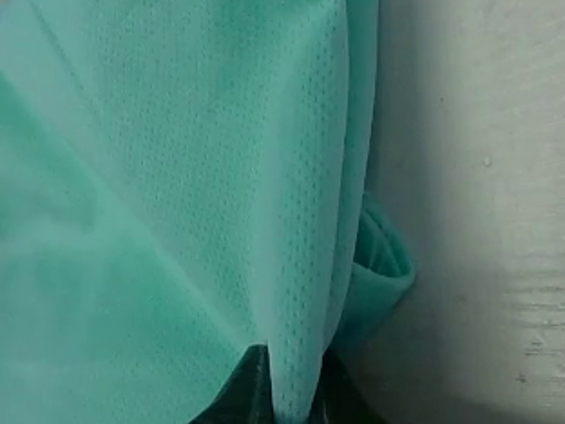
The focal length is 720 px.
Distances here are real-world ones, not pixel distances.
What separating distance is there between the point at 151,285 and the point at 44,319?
5.3 centimetres

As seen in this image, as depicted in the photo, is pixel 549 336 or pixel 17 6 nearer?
pixel 549 336

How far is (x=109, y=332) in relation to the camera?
0.617ft

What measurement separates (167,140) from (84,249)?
0.057m

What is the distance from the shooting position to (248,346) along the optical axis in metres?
0.137

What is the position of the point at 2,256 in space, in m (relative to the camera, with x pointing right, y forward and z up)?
(-0.093, 0.239, -0.015)

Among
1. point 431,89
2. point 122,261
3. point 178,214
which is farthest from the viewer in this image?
point 122,261

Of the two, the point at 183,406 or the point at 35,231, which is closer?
the point at 183,406

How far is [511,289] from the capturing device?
11.8cm

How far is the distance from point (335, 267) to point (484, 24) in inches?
1.98

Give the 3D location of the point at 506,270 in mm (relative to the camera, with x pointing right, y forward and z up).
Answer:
(38, 119, -10)

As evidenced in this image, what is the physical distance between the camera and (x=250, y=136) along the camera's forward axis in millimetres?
150

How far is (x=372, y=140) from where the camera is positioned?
14.4 centimetres

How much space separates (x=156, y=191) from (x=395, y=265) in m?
0.062

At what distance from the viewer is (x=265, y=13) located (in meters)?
0.145

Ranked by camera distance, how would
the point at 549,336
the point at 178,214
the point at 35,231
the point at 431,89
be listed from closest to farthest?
the point at 549,336, the point at 431,89, the point at 178,214, the point at 35,231

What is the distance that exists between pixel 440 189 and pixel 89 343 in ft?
0.364

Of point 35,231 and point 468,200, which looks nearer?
point 468,200

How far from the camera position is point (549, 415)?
0.363ft

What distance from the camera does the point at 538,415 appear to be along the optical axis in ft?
0.367

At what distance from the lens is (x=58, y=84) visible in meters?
0.188

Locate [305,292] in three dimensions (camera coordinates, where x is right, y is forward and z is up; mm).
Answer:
(4, 121, -14)

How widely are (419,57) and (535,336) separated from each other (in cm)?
5.7
